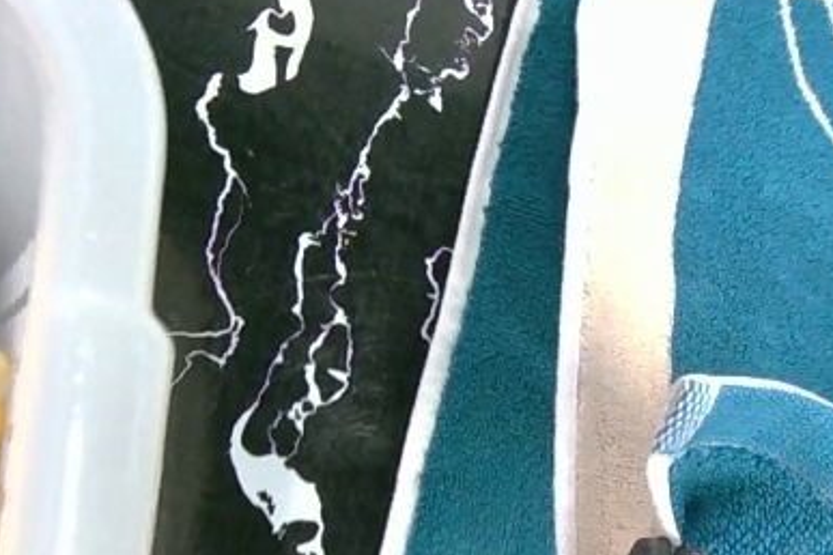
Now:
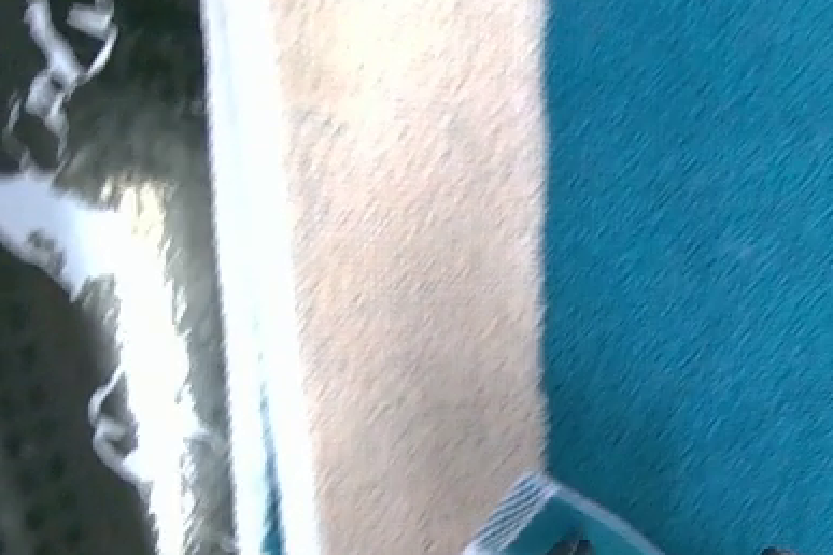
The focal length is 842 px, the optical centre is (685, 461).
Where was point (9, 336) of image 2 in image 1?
[224, 554]
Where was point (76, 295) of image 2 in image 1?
[276, 531]
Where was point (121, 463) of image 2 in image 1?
out of view
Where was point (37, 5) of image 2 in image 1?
[312, 364]
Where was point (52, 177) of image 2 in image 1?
[286, 458]
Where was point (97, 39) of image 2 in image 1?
[339, 385]
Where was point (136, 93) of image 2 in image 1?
[350, 416]
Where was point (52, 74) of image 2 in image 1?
[307, 401]
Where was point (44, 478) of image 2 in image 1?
out of view
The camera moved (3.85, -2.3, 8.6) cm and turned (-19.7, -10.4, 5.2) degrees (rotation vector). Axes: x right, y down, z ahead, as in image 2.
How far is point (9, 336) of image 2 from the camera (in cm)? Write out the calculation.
In image 1: (224, 554)
Lens distortion: too large to triangulate
Depth: about 14.5 cm
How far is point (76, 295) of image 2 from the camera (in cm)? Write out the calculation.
In image 1: (276, 531)
Lens distortion: too large to triangulate
Depth: about 14.6 cm
